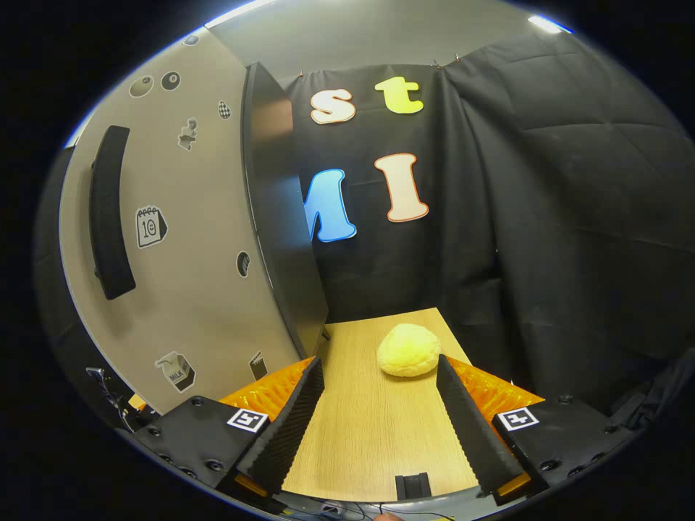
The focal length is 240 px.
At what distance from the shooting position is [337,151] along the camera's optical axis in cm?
78.6

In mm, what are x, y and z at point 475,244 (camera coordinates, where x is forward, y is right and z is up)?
(725, 447, 68)

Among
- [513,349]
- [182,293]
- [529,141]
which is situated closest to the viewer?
[182,293]

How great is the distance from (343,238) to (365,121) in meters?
0.55

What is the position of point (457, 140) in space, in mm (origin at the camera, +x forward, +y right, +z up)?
(693, 396, 526)

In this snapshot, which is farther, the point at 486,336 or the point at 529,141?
the point at 486,336

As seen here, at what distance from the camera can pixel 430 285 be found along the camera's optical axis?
0.84 m

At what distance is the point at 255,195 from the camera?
368mm

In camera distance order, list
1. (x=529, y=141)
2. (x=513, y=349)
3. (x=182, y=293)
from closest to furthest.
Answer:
(x=182, y=293)
(x=529, y=141)
(x=513, y=349)

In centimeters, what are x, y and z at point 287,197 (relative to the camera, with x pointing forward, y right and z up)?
(53.7, -15.1, 17.2)

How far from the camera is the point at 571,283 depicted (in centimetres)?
42.3

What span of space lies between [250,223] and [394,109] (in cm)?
81.2

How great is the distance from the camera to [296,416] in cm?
8.3

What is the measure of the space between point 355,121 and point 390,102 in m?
0.19

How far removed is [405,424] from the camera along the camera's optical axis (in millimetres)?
319

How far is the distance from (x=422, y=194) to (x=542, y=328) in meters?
0.68

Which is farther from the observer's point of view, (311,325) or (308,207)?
(308,207)

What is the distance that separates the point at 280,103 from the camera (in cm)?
51.3

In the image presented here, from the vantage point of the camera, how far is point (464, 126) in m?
0.66

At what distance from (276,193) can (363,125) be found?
564mm

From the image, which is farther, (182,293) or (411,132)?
(411,132)

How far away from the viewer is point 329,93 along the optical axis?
75.2 cm

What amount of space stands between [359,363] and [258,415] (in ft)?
1.80
